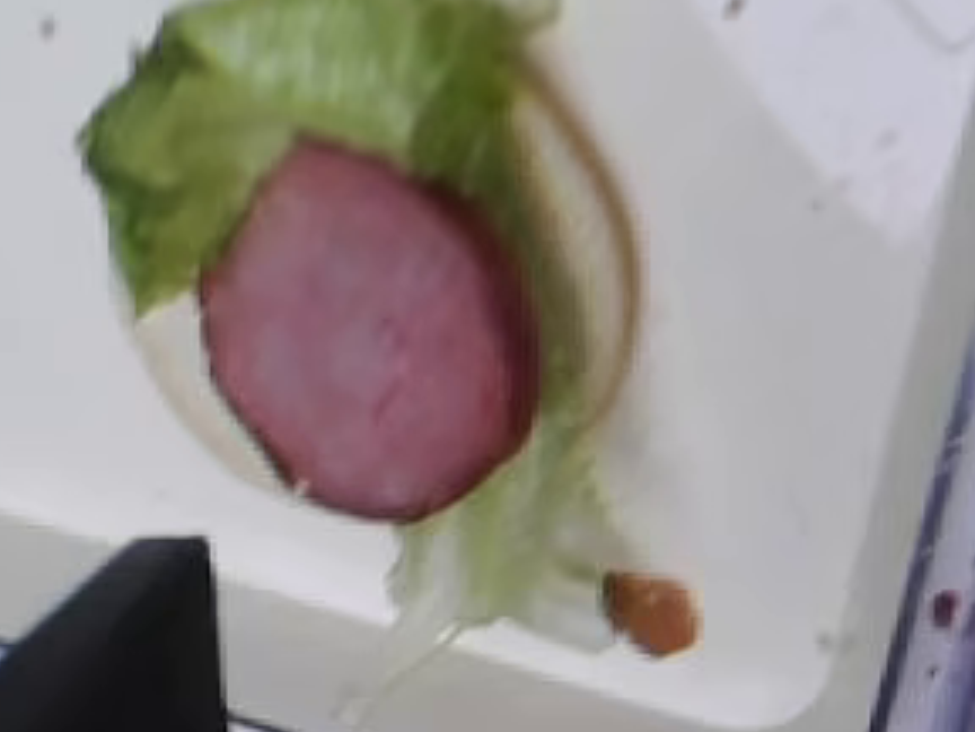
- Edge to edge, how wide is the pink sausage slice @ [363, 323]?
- 2 in or so.
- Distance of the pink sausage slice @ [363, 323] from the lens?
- It's 9 in away.
